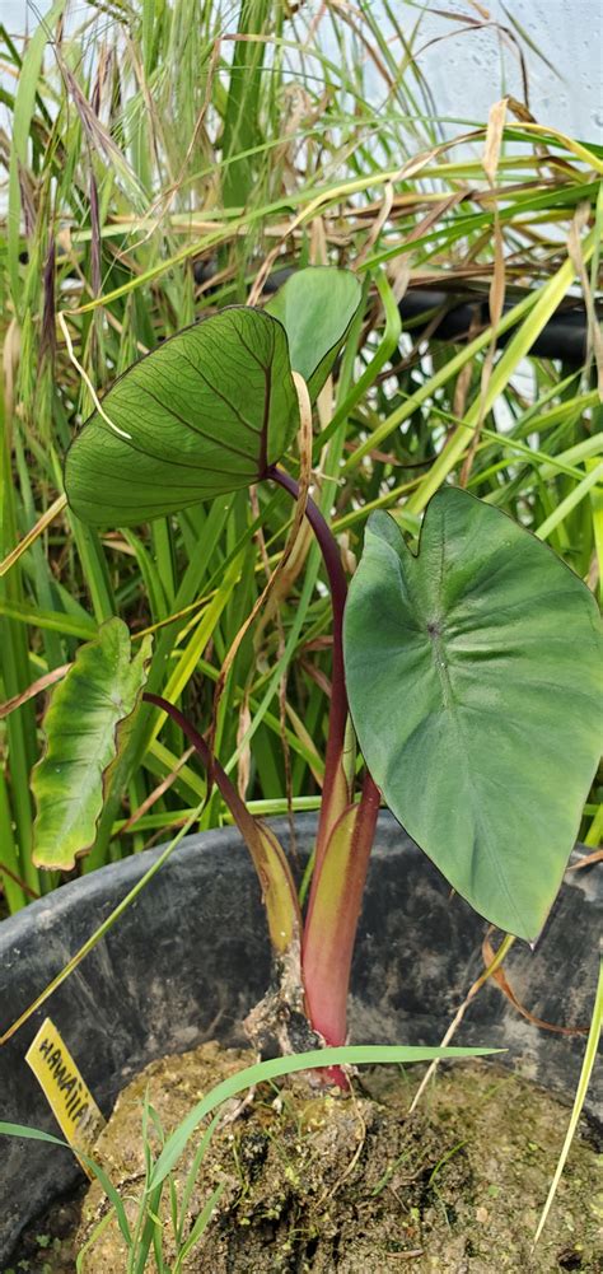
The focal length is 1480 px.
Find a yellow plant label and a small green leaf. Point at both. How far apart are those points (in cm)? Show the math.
Yellow plant label: pixel (65, 1090), depth ≈ 82.3 cm
Small green leaf: pixel (83, 743), depth ≈ 77.1 cm
Offset in the image plane ≈ 19.7 cm
Depth offset = 82.3 − 77.1 = 5.2 cm
Straight-line distance = √(offset in the image plane² + depth offset²) = √(19.7² + 5.2²) = 20.4 cm
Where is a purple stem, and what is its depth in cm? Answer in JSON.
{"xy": [337, 661], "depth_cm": 77.1}
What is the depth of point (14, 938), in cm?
81.5
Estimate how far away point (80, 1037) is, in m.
0.845
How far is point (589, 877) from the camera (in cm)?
84.8
